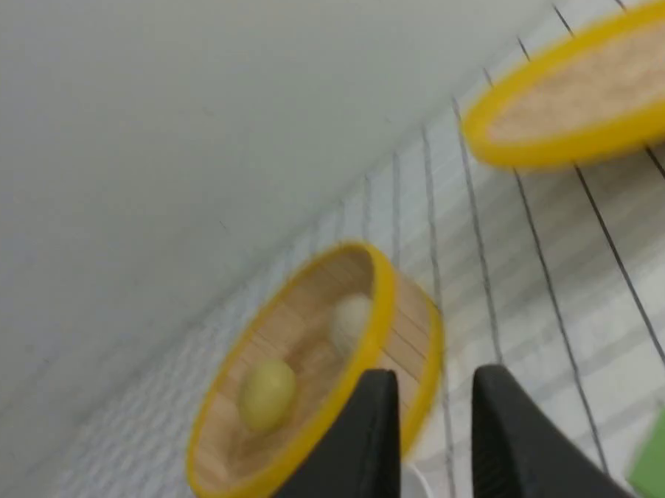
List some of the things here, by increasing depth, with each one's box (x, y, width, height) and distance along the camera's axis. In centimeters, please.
- round yellow-rimmed basket: [187, 243, 257, 255]; 45.9 cm
- white round object: [330, 293, 42, 64]; 46.9 cm
- yellow-green fruit: [238, 359, 58, 74]; 52.9 cm

